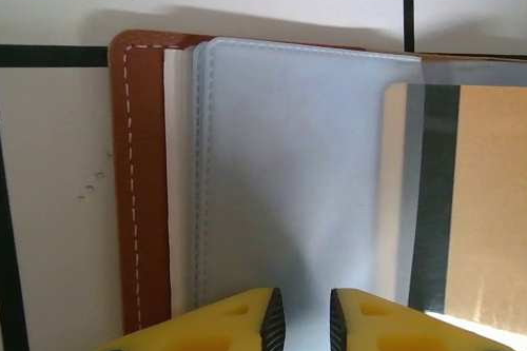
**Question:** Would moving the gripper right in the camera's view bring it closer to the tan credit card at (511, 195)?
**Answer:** yes

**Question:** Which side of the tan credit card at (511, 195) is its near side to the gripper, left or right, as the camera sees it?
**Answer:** left

